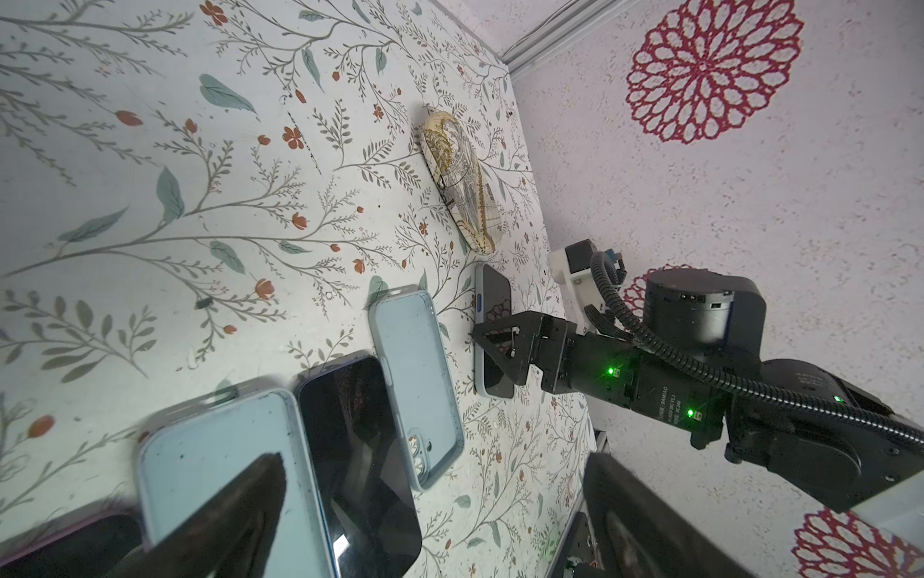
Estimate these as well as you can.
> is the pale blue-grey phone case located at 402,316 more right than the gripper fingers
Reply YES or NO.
NO
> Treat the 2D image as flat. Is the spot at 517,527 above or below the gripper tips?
The spot at 517,527 appears below the gripper tips in the 2D image.
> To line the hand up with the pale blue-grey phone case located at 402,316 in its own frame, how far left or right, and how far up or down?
Go 32 millimetres left and 60 millimetres down.
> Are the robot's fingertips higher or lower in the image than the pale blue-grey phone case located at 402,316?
In the image, the robot's fingertips appear lower than the pale blue-grey phone case located at 402,316.
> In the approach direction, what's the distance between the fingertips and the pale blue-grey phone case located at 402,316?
177 millimetres ahead.
